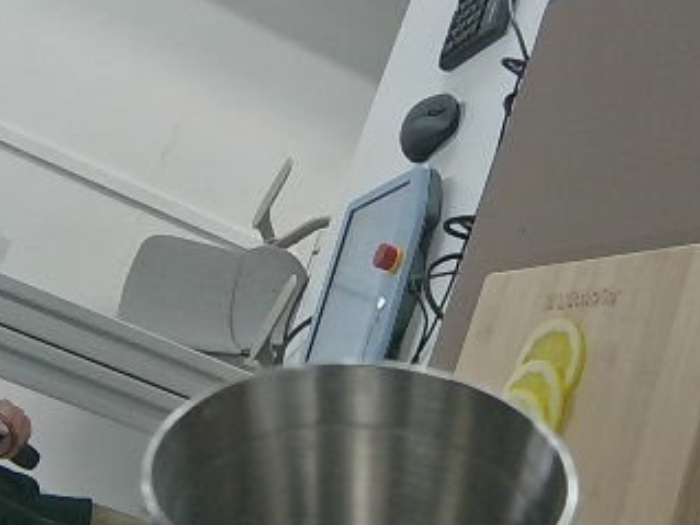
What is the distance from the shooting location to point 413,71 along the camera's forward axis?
1.420m

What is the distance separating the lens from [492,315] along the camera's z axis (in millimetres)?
664

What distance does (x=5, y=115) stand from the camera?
2505 mm

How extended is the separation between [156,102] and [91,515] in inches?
51.03

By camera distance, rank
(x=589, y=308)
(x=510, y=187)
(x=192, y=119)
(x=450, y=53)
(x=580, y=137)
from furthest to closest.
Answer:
(x=192, y=119), (x=450, y=53), (x=510, y=187), (x=580, y=137), (x=589, y=308)

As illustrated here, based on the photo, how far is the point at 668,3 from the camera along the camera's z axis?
65.7 cm

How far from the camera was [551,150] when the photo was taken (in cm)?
71.7

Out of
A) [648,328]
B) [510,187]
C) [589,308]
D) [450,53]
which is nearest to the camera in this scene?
[648,328]

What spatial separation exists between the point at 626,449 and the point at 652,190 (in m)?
0.166

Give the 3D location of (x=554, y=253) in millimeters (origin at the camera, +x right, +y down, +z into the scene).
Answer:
(129, -6, 659)

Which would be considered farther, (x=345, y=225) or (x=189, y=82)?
(x=189, y=82)

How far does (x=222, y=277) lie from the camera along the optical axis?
7.636ft

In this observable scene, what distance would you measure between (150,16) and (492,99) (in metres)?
1.744

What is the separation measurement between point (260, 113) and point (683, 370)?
2324 mm

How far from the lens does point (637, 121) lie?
63.3 cm

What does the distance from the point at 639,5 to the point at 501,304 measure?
0.220m

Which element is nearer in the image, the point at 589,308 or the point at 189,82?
the point at 589,308

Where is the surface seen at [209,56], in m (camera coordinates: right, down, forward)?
(-0.375, -0.551, 2.697)

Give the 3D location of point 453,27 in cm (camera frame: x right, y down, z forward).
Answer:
(12.7, -29.2, 127.9)

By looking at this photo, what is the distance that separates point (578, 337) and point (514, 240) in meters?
0.162

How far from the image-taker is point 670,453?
0.466m

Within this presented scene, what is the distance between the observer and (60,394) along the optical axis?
63.8 cm
